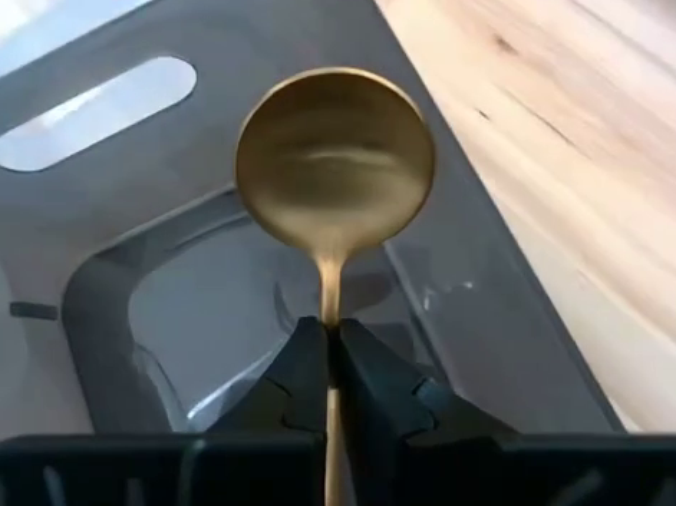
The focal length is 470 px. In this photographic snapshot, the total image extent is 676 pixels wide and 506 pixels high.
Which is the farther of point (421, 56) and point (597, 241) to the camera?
point (421, 56)

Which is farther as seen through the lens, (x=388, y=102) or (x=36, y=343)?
(x=36, y=343)

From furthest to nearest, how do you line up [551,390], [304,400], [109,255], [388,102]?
[109,255], [551,390], [388,102], [304,400]

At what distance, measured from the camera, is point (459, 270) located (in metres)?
0.166

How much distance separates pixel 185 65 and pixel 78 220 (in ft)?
0.261

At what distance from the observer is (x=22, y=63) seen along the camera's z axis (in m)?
0.200

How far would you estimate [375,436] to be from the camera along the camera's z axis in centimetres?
7.6

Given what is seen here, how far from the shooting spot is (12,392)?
0.543 feet

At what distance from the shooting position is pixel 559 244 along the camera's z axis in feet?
0.547

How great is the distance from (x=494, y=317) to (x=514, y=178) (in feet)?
0.167

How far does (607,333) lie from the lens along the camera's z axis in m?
0.159

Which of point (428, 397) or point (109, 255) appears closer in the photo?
point (428, 397)

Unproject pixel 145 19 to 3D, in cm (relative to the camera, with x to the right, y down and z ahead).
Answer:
(-8.6, -10.5, 20.1)

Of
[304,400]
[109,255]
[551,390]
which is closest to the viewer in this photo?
[304,400]

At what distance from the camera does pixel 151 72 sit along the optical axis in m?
0.194

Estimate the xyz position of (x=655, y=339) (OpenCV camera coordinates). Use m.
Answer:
(0.101, 0.028, 0.158)

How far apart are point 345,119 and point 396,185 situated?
0.055 ft

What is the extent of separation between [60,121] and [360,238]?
16.7 cm

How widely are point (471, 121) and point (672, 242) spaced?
7.8cm

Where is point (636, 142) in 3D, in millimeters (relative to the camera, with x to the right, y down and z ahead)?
(104, -39, 173)

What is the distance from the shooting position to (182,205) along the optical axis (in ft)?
0.586

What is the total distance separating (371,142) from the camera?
94 millimetres
